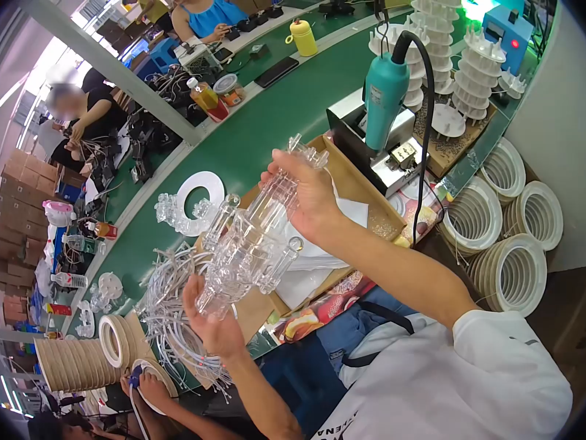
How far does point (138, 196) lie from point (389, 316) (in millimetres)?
890

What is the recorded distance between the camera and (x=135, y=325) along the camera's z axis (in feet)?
1.936

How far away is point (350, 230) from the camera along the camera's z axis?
26.5cm

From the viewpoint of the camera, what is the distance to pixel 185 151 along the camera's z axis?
682mm

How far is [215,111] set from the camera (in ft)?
2.083

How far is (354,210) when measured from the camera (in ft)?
1.478

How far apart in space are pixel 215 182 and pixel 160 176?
267 millimetres

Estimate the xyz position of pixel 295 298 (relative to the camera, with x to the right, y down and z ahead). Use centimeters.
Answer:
(0.6, 16.3, 44.7)

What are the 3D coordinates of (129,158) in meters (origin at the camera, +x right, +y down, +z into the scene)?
(-0.769, -0.288, 0.831)

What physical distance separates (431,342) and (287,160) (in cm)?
41.2

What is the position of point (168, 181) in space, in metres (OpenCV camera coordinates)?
(-0.429, -0.131, 0.688)

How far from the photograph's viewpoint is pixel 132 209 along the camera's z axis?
69.8 centimetres

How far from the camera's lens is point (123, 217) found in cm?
71.0

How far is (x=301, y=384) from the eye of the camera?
895mm

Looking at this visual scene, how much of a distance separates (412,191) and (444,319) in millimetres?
294

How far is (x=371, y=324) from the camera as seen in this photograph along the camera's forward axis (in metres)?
0.528

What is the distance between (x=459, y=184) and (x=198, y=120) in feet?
2.727

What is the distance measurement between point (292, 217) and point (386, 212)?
24.0 centimetres
